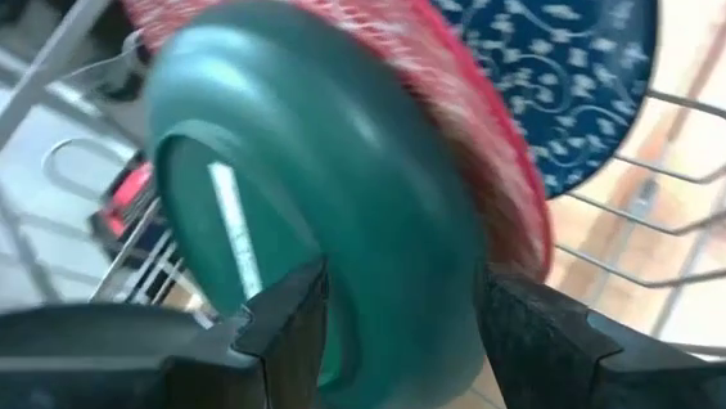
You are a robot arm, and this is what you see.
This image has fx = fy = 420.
Who is nearer to the camera, the reddish plate @ [476, 145] or the spot at [240, 223]?
Answer:
The reddish plate @ [476, 145].
Who is nearer to the camera, the spot at [383, 3] or the spot at [282, 324]?
Answer:
The spot at [282, 324].
Who is nearer to the camera, the spot at [577, 265] or the dark teal bowl @ [336, 183]?
Answer:
The dark teal bowl @ [336, 183].
Who is nearer to the camera, the spot at [681, 248] or the spot at [407, 19]?
Answer:
The spot at [407, 19].
How far off is the spot at [424, 28] from whoever took this picture?
Answer:
Roughly 9.4 centimetres.
Work out how far the reddish plate @ [476, 145] is from the dark teal bowl @ [336, 183].
Answer:
Roughly 3.6 centimetres.
